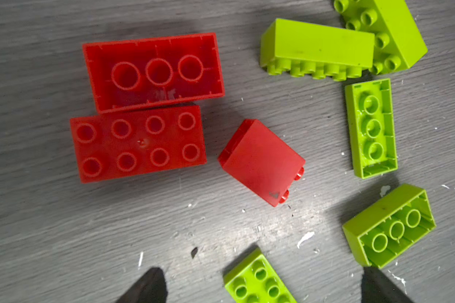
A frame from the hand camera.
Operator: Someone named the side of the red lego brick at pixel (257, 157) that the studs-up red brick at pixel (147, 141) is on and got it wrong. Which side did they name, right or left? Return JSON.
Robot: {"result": "right"}
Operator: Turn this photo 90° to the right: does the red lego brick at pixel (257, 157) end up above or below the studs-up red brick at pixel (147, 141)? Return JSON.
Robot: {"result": "below"}
